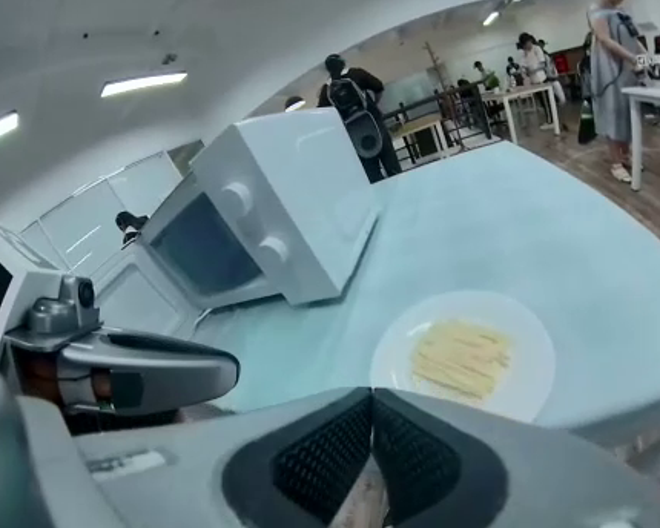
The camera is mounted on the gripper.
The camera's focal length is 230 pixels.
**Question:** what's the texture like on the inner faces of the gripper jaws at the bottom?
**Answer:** they're black with a bumpy, grid-like texture.

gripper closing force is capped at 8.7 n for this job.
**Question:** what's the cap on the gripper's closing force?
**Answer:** 8.7 n

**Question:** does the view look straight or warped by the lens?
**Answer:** it looks warped, with the wide-angle lens bending and tilting the room.

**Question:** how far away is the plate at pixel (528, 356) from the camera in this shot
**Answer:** 12.1 cm.

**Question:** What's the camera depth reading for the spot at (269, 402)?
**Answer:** 23.8 cm.

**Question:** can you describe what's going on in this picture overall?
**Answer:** a gripper is over a pale blue table that has a white microwave with its door open and a white plate of yellowish food strips on it. another gripper arm is off to the left. behind the table there's a big room with people, more tables and ceiling lights.

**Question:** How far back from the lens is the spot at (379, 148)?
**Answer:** 207.7 cm.

